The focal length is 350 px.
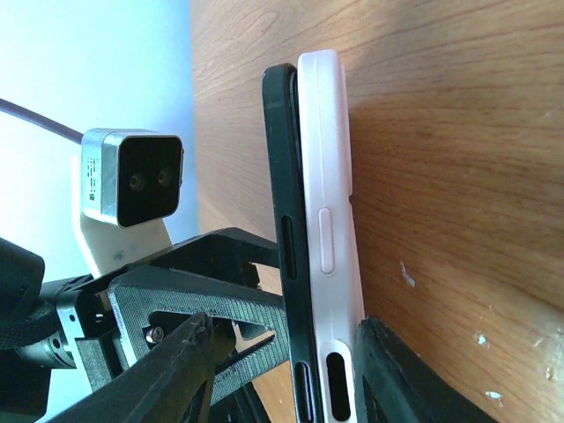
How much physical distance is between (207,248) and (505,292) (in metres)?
0.145

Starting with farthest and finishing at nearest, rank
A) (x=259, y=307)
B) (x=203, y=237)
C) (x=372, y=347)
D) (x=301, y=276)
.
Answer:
1. (x=203, y=237)
2. (x=259, y=307)
3. (x=301, y=276)
4. (x=372, y=347)

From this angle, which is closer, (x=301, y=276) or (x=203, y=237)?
(x=301, y=276)

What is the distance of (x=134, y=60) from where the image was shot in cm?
53.8

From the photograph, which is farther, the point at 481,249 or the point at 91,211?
the point at 91,211

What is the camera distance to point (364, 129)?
5.82 inches

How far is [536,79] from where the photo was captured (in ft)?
0.275

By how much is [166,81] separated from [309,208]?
55.0 centimetres

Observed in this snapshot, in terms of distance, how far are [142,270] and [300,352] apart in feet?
0.264

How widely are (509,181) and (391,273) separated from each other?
0.199 feet

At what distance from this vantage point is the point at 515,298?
94mm

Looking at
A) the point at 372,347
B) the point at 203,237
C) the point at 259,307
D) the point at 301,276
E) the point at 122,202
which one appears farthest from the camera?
the point at 203,237

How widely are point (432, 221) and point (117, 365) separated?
13.7 centimetres

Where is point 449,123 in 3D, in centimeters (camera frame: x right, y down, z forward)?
(5.3, -2.7, 10.8)

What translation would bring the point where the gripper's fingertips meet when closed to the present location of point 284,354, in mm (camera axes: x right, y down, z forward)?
(-1, 21, 32)

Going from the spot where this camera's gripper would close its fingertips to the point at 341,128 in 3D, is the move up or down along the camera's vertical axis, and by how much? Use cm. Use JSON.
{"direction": "up", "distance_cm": 5.5}

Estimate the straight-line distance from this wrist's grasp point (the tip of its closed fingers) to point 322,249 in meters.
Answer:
0.024

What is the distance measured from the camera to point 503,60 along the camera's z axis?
91 millimetres

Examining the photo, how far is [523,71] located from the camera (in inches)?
3.40

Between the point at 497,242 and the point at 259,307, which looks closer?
the point at 497,242

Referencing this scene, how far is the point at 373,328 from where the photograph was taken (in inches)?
3.20

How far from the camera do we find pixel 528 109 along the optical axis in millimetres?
86

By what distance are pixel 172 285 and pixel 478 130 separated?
11.9cm

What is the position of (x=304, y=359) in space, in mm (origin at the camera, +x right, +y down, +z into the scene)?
(7, 43, 99)

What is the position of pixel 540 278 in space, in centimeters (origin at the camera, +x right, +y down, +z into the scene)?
(6.6, 1.8, 8.7)

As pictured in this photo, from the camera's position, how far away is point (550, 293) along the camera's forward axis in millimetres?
85

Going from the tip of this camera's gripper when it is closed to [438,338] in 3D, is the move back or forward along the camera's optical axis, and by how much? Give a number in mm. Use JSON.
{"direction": "forward", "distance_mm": 24}
